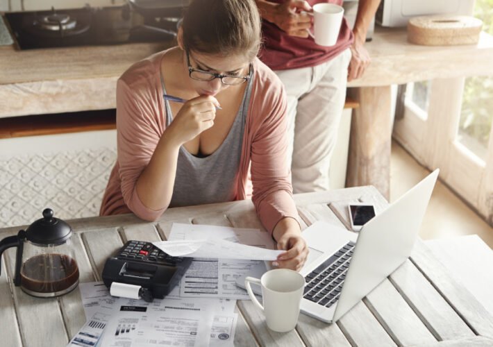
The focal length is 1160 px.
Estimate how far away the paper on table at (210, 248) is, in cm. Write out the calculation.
Opposite edges: (155, 246), (284, 251)
Physical size: about 24.7 cm
Size in the image = sqrt((284 - 155)^2 + (251 - 246)^2) = 129 px
Depth = focal length * physical size / size in the image = 1160 * 24.7 / 129 = 222.1 cm
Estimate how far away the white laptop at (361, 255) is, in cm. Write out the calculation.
Opposite edges: (304, 291), (438, 173)
Physical size: about 34.7 cm
Size in the image = sqrt((438 - 304)^2 + (291 - 173)^2) = 179 px
Depth = focal length * physical size / size in the image = 1160 * 34.7 / 179 = 224.9 cm
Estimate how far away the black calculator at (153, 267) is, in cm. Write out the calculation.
Opposite edges: (107, 258), (180, 281)
Physical size: about 14.9 cm
Size in the image = sqrt((180 - 107)^2 + (281 - 258)^2) = 77 px
Depth = focal length * physical size / size in the image = 1160 * 14.9 / 77 = 224.5 cm
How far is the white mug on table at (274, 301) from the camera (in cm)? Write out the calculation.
Opposite edges: (274, 268), (274, 331)
Physical size: about 11.6 cm
Size in the image = 331 - 268 = 63 px
Depth = focal length * physical size / size in the image = 1160 * 11.6 / 63 = 213.6 cm
